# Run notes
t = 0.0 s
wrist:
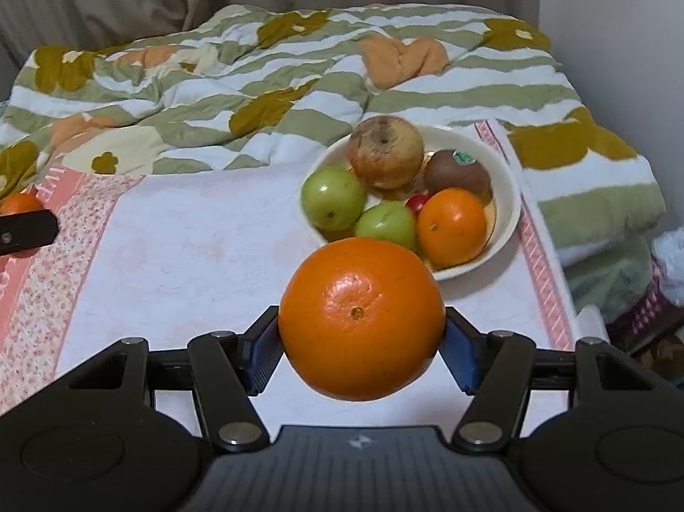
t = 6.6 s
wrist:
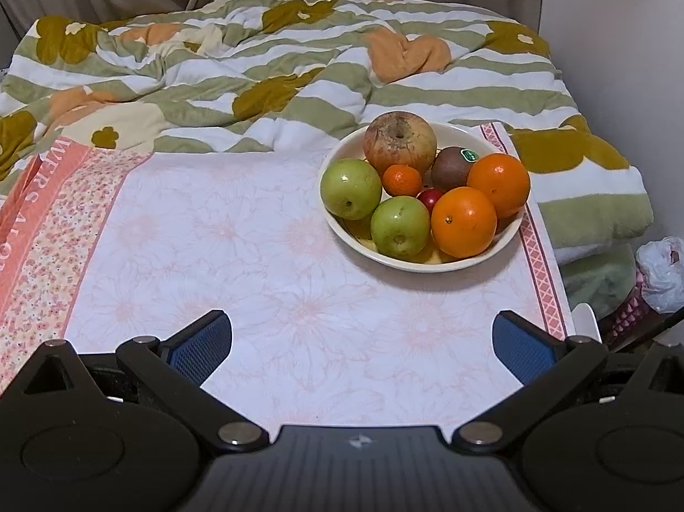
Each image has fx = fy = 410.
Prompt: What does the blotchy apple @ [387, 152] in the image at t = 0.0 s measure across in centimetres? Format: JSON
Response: {"value_cm": 7.5}

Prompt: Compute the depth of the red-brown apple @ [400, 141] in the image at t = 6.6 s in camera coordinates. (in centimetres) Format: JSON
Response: {"value_cm": 39.3}

